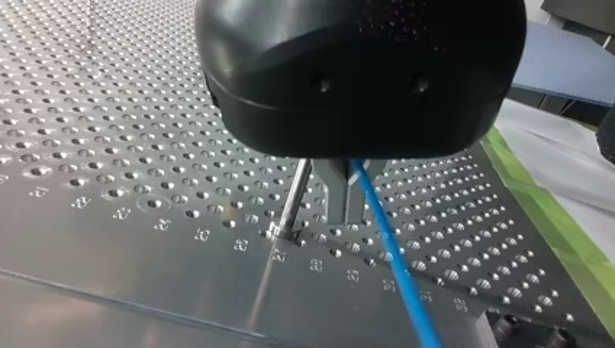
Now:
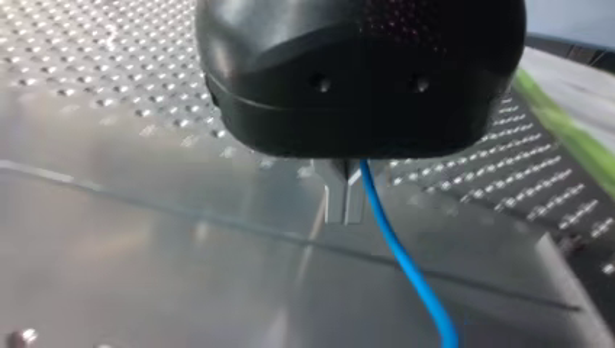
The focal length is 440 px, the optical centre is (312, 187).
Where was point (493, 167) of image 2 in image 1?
[442, 233]
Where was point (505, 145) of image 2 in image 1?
[459, 208]
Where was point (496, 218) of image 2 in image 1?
[438, 292]
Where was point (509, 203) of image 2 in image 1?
[452, 276]
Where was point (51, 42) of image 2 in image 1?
out of view
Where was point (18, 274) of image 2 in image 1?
out of view
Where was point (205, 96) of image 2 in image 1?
[153, 158]
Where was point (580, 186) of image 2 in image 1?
[530, 254]
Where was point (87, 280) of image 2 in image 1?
out of view
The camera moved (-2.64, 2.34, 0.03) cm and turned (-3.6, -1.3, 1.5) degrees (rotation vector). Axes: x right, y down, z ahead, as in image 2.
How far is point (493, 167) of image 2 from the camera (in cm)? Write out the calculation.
In image 1: (442, 233)
Lens distortion: small
Corrected for the turn = (442, 233) rotated by (3.6, 1.3, -1.5) degrees = (453, 202)
Shift in x = 453 − 493 = -40 px
Pixels from centre = 453 − 312 = 141 px
Depth = (focal length × move right − pixels from centre × move ahead) ÷ shift = (440 × (-2.64) − 141 × 0.03) ÷ (-40) = (-1161.6 − 4.23) ÷ (-40) = -1165.83 ÷ (-40) = 29.1 cm
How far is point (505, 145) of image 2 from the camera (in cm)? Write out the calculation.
In image 1: (459, 208)
Lens distortion: small
Corrected for the turn = (459, 208) rotated by (3.6, 1.3, -1.5) degrees = (470, 176)
Shift in x = 470 − 505 = -35 px
Pixels from centre = 470 − 312 = 158 px
Depth = (focal length × move right − pixels from centre × move ahead) ÷ shift = (440 × (-2.64) − 158 × 0.03) ÷ (-35) = (-1161.6 − 4.74) ÷ (-35) = -1166.34 ÷ (-35) = 33.3 cm
